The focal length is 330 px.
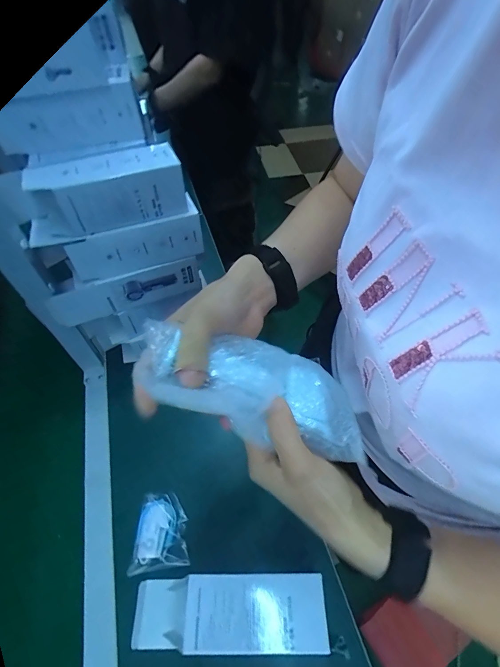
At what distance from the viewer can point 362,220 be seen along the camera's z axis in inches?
9.10

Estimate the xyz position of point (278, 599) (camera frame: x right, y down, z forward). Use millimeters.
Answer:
(34, 314, 390)

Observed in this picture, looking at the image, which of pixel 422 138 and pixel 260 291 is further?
pixel 260 291

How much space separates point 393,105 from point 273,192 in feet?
6.080

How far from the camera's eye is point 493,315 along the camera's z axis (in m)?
0.161

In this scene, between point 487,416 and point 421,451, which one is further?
point 421,451

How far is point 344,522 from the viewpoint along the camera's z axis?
23.6 centimetres

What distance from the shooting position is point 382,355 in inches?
8.08

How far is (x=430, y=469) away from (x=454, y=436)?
1.40 inches

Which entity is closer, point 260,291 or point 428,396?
point 428,396

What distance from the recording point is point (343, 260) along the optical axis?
0.247 meters

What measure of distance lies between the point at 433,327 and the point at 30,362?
86.8 centimetres

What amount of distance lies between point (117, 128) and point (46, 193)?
0.511 feet

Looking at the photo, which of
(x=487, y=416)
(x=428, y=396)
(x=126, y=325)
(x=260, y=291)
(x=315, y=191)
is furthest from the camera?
(x=126, y=325)

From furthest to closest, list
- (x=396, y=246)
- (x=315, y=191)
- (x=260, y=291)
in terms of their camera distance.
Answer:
(x=315, y=191) > (x=260, y=291) > (x=396, y=246)

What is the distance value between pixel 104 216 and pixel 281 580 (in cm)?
51.1

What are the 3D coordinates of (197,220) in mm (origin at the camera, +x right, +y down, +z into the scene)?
(-79, -171, 501)

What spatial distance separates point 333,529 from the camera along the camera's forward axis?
0.244m

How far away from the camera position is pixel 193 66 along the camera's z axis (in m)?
0.900

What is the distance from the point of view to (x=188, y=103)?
3.286 feet

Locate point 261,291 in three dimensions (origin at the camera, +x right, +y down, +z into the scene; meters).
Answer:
(0.011, -0.040, 0.310)

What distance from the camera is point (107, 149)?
0.452 m

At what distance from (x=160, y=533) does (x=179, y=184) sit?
19.56 inches
